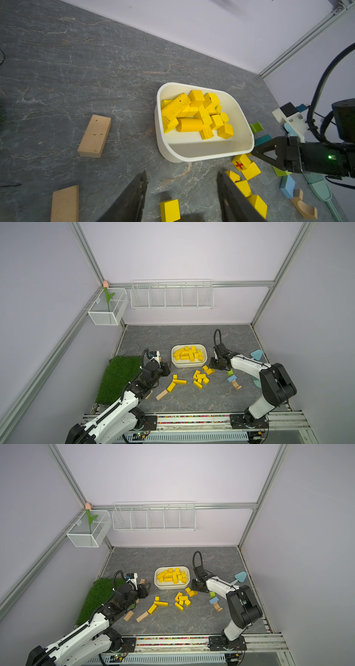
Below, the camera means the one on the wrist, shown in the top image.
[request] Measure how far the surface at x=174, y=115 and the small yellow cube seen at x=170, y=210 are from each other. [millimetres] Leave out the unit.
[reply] 154
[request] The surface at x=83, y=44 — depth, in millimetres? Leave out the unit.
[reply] 312
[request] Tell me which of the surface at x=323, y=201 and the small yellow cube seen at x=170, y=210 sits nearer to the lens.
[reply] small yellow cube seen at x=170, y=210
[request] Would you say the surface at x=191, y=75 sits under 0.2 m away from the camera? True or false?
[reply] False
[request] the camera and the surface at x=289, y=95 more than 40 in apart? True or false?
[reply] False
